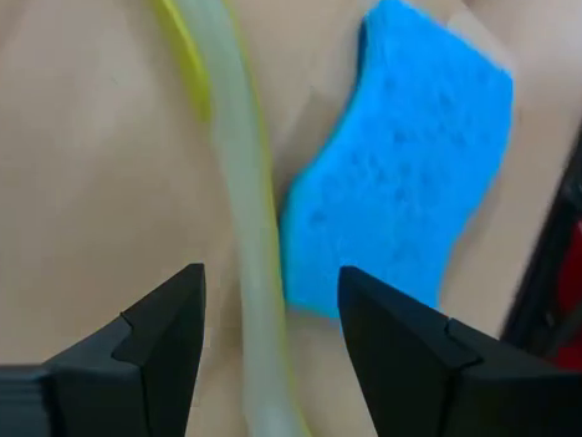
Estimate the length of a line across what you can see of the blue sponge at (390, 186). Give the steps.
True size ≈ 10.4 cm
Opposite edges: (334, 316), (456, 37)
Size in pixels = √((456 - 334)² + (316 - 37)²) = 305 px
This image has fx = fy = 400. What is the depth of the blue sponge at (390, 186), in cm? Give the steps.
Depth = focal length · true size / size in pixels = 400 · 10.4 / 305 = 13.6 cm
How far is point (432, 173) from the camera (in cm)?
13.8
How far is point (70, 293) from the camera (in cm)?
11.3
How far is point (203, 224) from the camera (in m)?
0.126
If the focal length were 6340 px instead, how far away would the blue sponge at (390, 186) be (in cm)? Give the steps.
Depth = focal length · true size / size in pixels = 6340 · 10.4 / 305 = 216.2 cm
